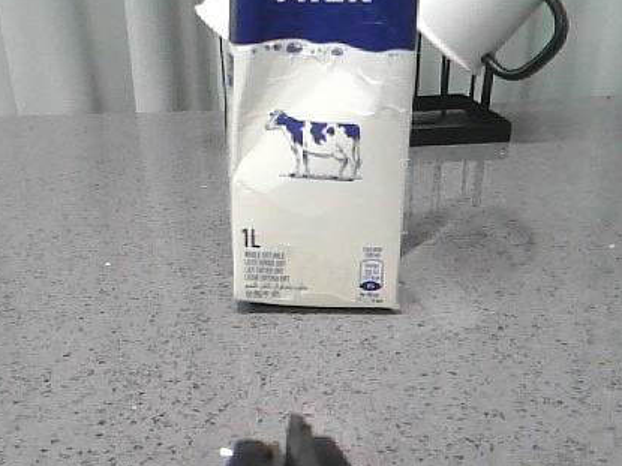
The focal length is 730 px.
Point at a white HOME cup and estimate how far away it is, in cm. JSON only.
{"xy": [466, 24], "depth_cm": 52.7}
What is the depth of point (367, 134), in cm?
28.9
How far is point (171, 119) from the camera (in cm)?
72.0
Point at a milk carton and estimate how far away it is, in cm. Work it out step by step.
Location: (324, 59)
Edge pixels: (230, 146), (407, 150)
Apparent span = √((407 - 230)² + (150 - 146)²) = 177 px
Real span ≈ 7.1 cm
Distance = focal length · real span / apparent span = 730 · 7.1 / 177 = 29.3 cm
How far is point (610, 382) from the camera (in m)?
0.270
